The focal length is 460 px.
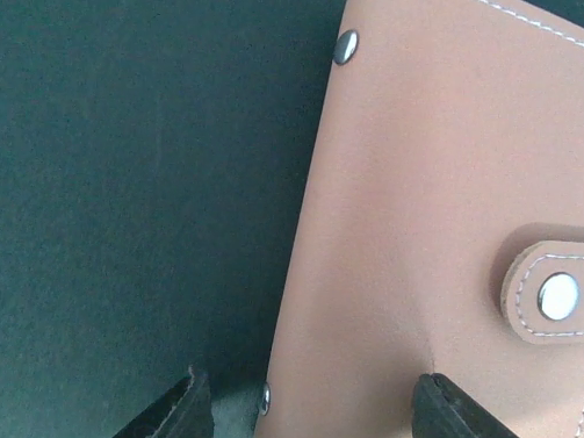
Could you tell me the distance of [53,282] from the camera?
0.316 feet

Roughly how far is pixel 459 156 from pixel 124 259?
2.89 inches

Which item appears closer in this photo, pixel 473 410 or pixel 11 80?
pixel 473 410

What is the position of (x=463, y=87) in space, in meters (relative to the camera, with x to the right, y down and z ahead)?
(0.034, -0.026, 0.090)

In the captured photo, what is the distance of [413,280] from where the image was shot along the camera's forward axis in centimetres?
9.1

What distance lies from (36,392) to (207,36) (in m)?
0.085

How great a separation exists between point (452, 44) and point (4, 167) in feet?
0.307

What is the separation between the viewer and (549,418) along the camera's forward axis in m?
0.103

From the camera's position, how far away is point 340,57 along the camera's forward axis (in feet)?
0.291

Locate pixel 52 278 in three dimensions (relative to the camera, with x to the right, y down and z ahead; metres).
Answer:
(-0.051, 0.013, 0.096)

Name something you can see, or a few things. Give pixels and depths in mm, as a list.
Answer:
- card holder (455, 228): 92 mm

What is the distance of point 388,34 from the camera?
0.283 ft

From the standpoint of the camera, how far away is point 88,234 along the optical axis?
0.098 m

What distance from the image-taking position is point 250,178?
104 mm

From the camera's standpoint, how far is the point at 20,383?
95 mm

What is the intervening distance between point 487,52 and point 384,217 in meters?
0.039
